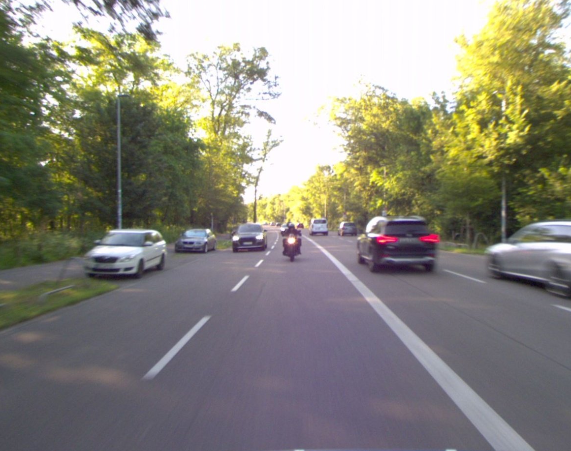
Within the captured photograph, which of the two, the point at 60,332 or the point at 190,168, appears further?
the point at 190,168

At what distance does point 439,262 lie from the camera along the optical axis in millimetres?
10461

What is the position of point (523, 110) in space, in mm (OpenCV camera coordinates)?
(13815, -6669, 25698)

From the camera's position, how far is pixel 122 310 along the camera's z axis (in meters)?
9.41

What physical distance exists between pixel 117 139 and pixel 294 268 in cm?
1643

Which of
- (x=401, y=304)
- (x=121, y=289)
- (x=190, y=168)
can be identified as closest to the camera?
(x=401, y=304)

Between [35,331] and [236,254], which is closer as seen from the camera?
[35,331]

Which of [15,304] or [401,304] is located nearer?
[401,304]

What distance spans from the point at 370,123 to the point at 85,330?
63928 mm

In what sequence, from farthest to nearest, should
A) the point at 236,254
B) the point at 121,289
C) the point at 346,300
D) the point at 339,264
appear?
the point at 236,254
the point at 339,264
the point at 121,289
the point at 346,300

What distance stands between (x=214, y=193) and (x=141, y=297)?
42756 millimetres

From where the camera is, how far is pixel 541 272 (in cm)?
890

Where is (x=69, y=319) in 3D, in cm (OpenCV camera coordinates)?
(-409, 179, 859)

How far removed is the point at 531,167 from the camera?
78.3ft

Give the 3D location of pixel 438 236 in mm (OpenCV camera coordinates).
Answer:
(3695, 258, 10721)

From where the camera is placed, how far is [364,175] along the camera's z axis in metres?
63.0

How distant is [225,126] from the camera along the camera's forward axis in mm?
61167

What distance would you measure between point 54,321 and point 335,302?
212 inches

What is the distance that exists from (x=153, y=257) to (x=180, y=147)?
26348 millimetres

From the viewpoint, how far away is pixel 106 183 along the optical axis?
26036 mm

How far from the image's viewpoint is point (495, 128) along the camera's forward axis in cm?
2448

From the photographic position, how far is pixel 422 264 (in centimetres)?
1038

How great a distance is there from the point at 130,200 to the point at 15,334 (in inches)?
939
